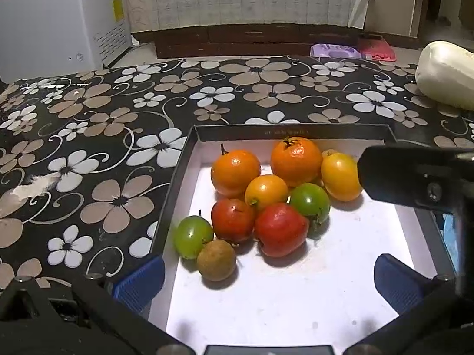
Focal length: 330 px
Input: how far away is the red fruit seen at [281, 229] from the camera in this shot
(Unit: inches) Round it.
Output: 8 in.
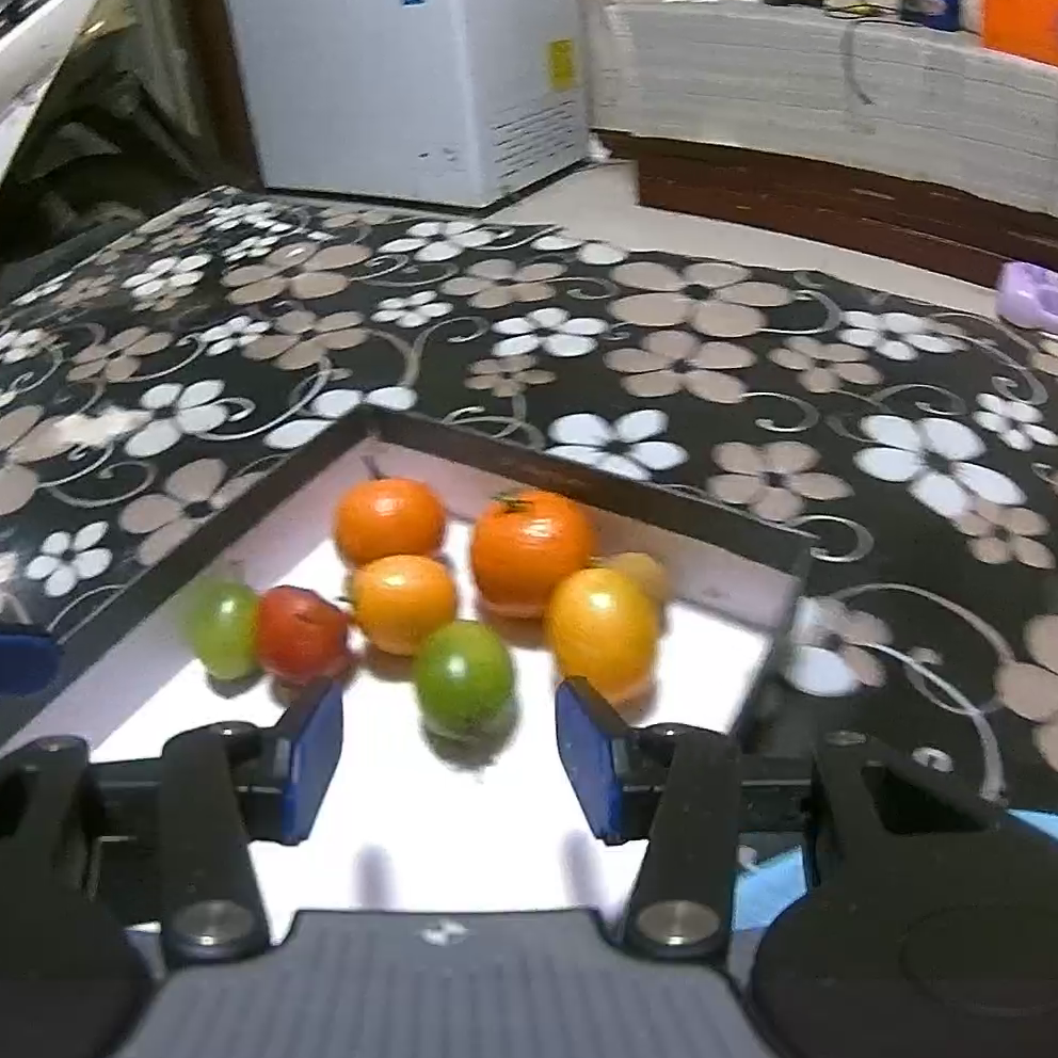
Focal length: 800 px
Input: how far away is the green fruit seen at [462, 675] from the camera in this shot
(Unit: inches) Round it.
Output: 8 in.
